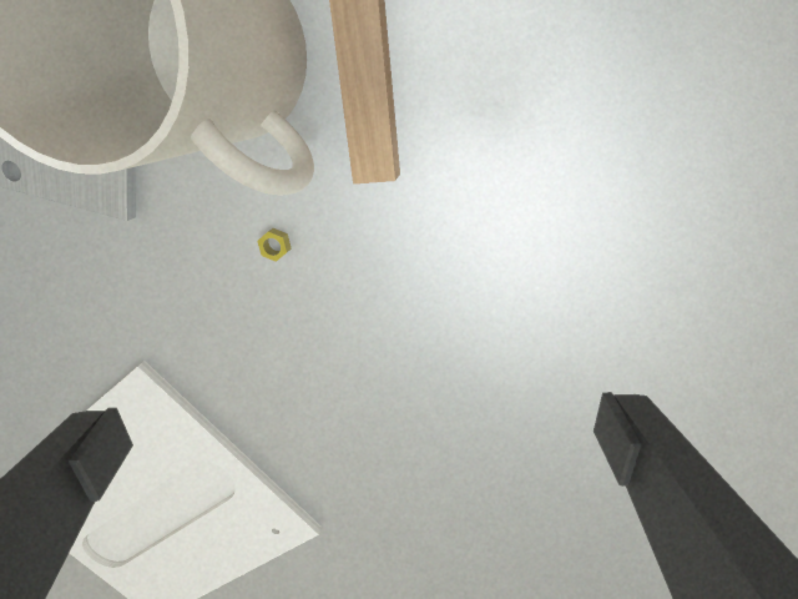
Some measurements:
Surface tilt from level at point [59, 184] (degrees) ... 0°
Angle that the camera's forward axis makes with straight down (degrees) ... 25°
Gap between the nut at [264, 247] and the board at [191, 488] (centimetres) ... 12.9 centimetres
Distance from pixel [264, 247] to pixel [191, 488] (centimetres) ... 22.0 centimetres
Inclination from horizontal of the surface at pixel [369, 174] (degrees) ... 0°
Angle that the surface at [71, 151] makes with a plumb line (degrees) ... 0°
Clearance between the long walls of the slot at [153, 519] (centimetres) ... 4.1 centimetres
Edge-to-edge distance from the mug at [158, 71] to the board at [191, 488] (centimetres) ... 16.7 centimetres
